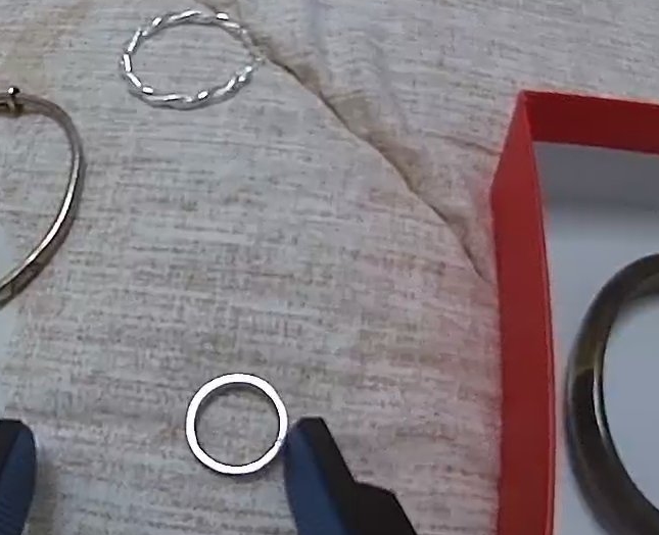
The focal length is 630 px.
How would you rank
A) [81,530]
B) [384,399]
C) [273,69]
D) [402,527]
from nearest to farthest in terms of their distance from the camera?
[402,527]
[81,530]
[384,399]
[273,69]

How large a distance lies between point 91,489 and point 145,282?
0.156 ft

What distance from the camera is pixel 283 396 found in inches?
5.02

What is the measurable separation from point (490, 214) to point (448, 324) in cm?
3.2

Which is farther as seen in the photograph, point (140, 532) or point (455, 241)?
point (455, 241)

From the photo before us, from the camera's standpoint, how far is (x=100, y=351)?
12.7 cm

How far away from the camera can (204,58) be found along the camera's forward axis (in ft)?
0.557

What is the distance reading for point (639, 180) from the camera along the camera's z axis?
15.3cm

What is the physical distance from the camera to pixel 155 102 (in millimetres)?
160

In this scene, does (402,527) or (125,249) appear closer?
(402,527)

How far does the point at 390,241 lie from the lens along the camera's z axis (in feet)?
0.484

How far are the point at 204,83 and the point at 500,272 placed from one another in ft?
0.303

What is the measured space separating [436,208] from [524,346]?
45 mm

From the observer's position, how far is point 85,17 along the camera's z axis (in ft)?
0.578

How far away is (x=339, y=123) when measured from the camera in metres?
0.162

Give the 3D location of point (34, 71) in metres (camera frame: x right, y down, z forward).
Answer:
(-0.085, -0.059, 0.164)

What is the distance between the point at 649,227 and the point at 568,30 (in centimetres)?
7.6

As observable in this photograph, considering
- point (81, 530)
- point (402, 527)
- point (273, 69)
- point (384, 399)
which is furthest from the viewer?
point (273, 69)

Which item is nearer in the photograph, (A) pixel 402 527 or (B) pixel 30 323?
(A) pixel 402 527

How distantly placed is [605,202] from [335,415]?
3.65 inches

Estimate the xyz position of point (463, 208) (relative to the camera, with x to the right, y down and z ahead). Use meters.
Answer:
(0.034, -0.014, 0.154)

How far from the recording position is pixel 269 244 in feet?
0.469

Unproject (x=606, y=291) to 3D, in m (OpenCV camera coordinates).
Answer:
(0.069, 0.006, 0.144)
